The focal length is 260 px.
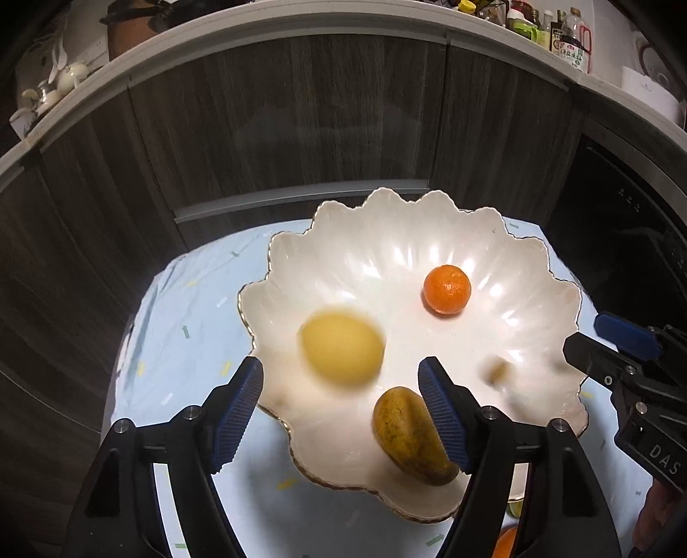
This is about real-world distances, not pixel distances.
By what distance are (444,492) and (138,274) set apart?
82.7cm

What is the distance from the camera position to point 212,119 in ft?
1.173

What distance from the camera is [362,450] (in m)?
0.147

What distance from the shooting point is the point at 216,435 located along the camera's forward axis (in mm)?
65

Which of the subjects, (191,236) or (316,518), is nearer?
(316,518)

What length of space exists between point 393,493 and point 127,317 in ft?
3.223

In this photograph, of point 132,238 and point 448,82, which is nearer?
point 448,82

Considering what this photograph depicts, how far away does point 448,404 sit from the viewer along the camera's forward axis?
3.14 inches

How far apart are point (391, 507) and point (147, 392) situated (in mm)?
220

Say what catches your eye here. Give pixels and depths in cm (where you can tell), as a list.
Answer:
- light blue cloth [185,309]: 24.5 cm
- small mandarin [447,290]: 21.3 cm
- big yellow citrus [341,349]
- brown-yellow pear [408,434]: 13.2 cm
- small brown round fruit [498,370]: 19.4 cm
- white scalloped bowl [387,232]: 26.2 cm

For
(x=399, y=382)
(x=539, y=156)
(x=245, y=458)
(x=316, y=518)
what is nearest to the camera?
(x=316, y=518)

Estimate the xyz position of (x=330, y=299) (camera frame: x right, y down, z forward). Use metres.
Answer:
(-0.009, 0.007, 0.239)

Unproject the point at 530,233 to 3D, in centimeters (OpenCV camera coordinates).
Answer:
(27.2, -8.4, 30.0)

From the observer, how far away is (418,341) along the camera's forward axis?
218mm

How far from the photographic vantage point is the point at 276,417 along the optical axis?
0.432ft

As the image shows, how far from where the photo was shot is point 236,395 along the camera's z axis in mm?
82

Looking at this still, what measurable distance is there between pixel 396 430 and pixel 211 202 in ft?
1.780

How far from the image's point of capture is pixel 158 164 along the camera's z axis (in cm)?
39.4
